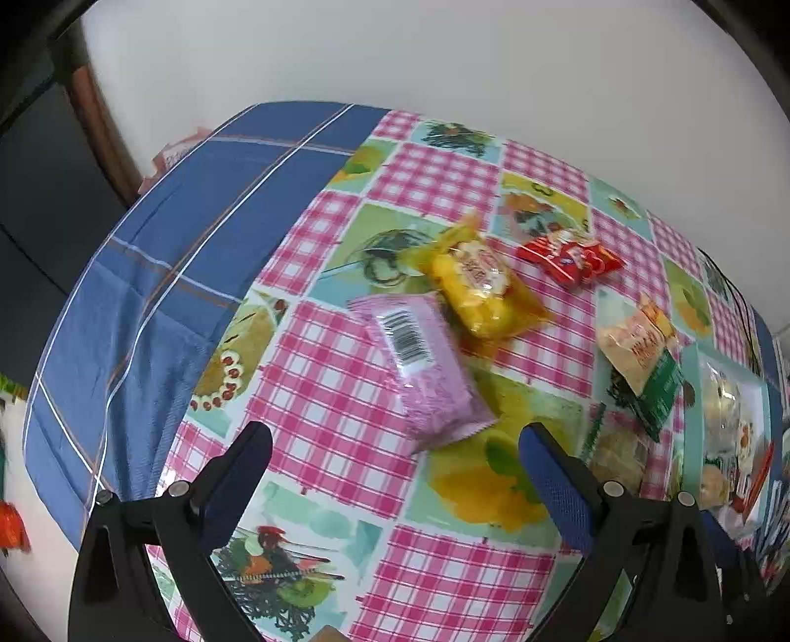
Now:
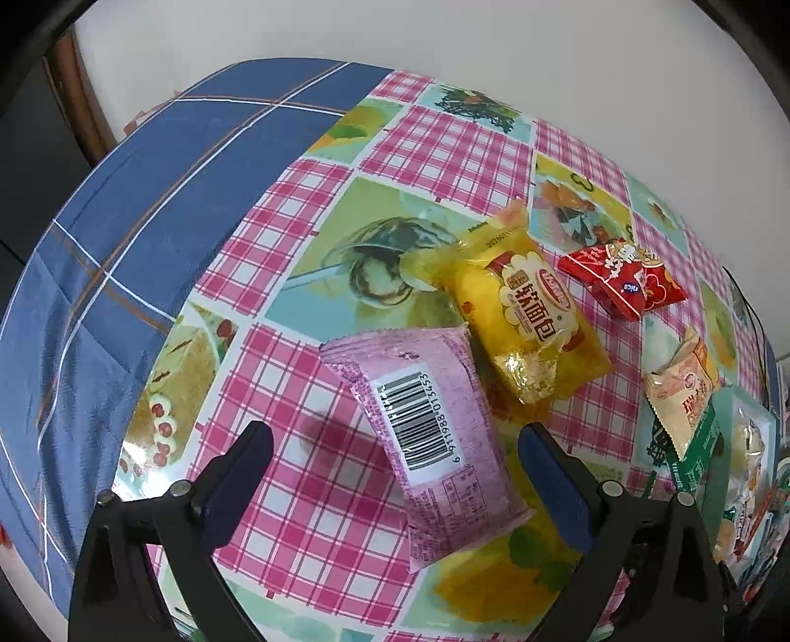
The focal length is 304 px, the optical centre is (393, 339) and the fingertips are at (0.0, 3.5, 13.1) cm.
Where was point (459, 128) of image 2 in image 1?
[441, 158]
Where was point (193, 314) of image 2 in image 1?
[256, 297]
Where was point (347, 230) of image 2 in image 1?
[360, 240]
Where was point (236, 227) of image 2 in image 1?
[283, 240]
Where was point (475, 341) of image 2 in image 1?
[444, 301]
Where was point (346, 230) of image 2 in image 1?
[360, 240]
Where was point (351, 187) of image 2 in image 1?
[361, 211]
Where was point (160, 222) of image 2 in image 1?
[220, 237]
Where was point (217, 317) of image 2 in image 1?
[274, 298]
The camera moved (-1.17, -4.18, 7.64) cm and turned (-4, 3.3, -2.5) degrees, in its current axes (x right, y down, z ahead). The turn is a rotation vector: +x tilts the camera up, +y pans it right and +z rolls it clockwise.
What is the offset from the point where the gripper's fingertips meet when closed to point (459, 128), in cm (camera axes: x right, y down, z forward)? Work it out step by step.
Same point in image 1: (441, 158)
Lens distortion: too large to triangulate
Depth ≈ 22.6 cm
Right of the camera ≈ 6.1 cm
Down from the camera ≈ -19.5 cm
Offset = (right, down, depth) − fingertips = (6.1, -19.5, 22.6) − (0.0, 3.5, 13.1) = (6.1, -23.0, 9.5) cm
Would the fingertips close on that exact spot? no
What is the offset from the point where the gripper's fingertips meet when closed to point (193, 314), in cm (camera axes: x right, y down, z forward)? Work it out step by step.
Same point in image 1: (256, 297)
Lens distortion: noticeable, but triangulation still works here
Without the rotation = (256, 297) rotated by (4, -3.3, 2.5) degrees = (235, 267)
Disparity in y = 267 − 314 = -47 px
Pixels from centre = 267 − 339 = -72 px
Depth = (focal length × move down − pixels from centre × move ahead) ÷ disparity = (304 × (-4.18) − (-72) × 7.64) ÷ (-47) = (-1270.72 − (-550.08)) ÷ (-47) = -720.64 ÷ (-47) = 15.3 cm
Right of the camera ≈ -11.9 cm
Down from the camera ≈ -1.5 cm
Offset = (right, down, depth) − fingertips = (-11.9, -1.5, 15.3) − (0.0, 3.5, 13.1) = (-11.9, -5.0, 2.2) cm
Would the fingertips close on that exact spot? no
